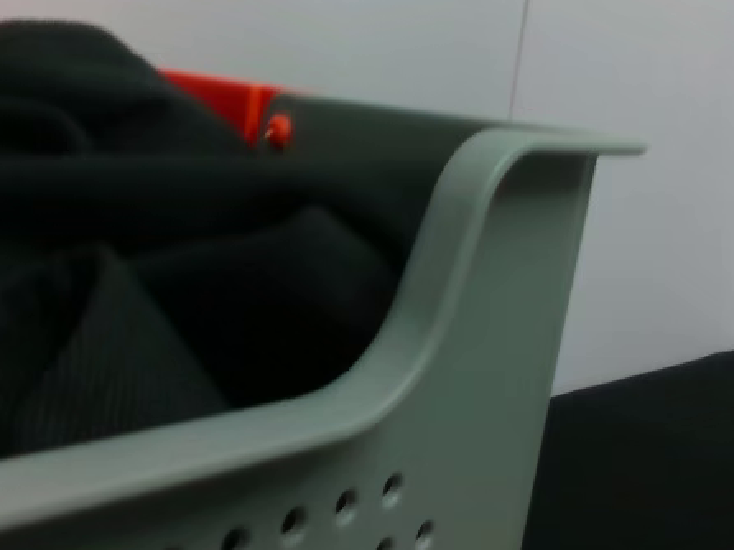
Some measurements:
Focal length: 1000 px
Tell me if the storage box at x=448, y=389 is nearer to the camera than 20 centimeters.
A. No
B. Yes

B

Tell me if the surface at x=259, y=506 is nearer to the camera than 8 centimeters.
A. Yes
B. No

B

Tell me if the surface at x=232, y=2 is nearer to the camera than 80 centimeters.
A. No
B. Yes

B

